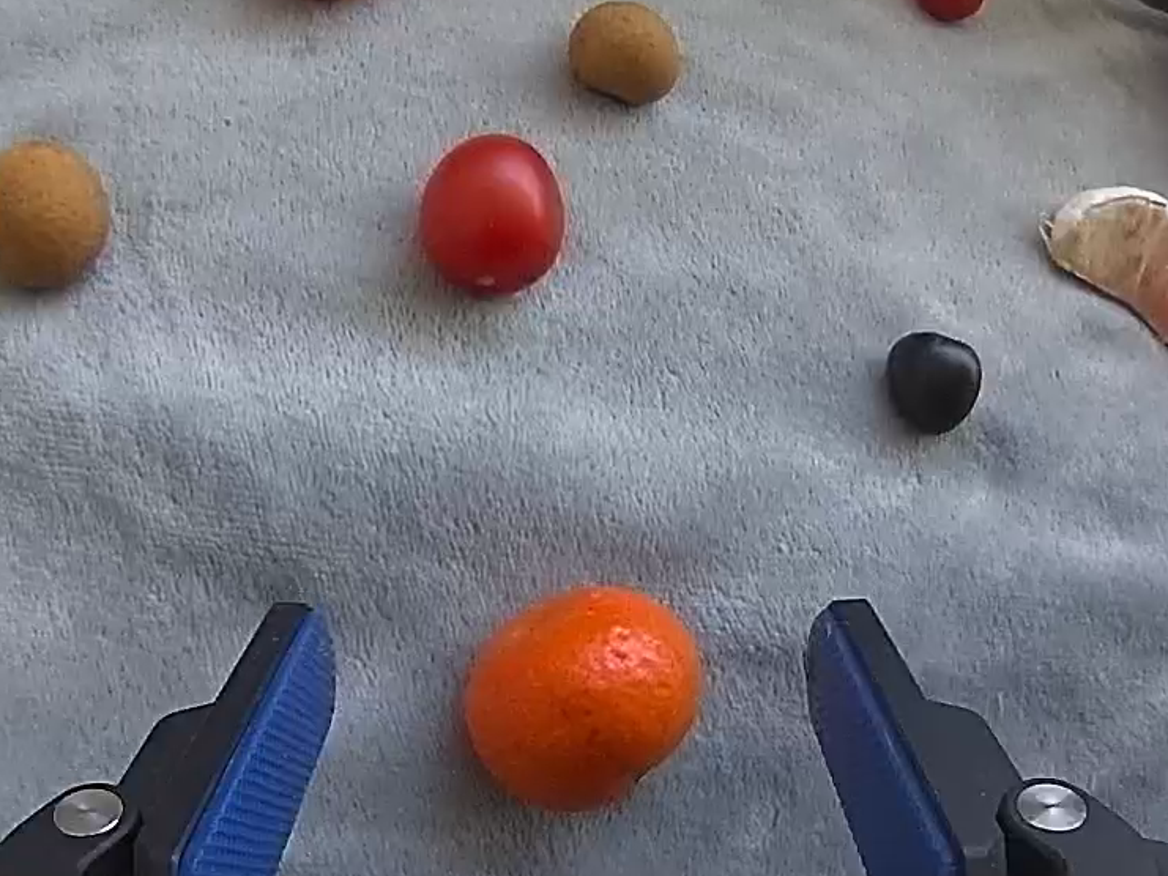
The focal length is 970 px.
Q1. If the peeled citrus segment stays put and the large tomato @ 489,213 is nudged sideways toward it, is the large tomato @ 489,213 nudged right or left?
A1. right

Q2. If you cut the photo vertically between the large tomato @ 489,213 and the peeled citrus segment, would the peeled citrus segment be on the left-hand piece?
A2. no

